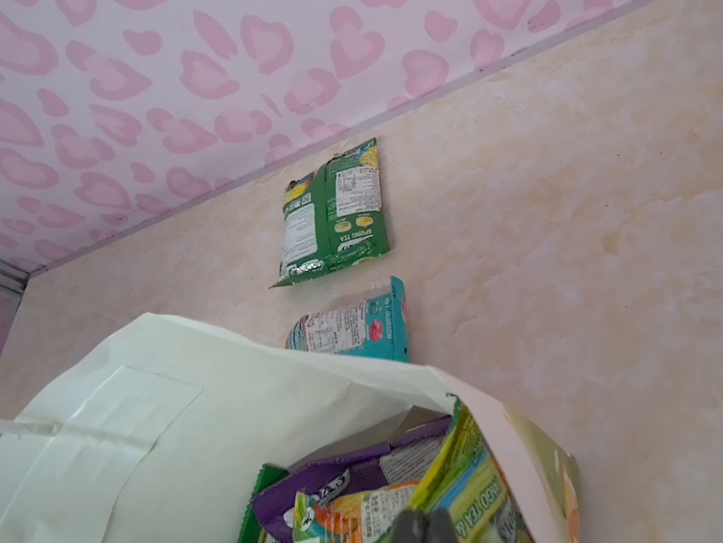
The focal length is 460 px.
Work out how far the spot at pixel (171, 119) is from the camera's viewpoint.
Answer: 62.3 cm
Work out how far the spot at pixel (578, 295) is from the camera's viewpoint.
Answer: 35.5 cm
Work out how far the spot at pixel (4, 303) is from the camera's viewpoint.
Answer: 87.8 cm
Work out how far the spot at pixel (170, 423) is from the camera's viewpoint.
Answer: 23.2 cm
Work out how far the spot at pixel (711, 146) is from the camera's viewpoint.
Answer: 34.8 cm
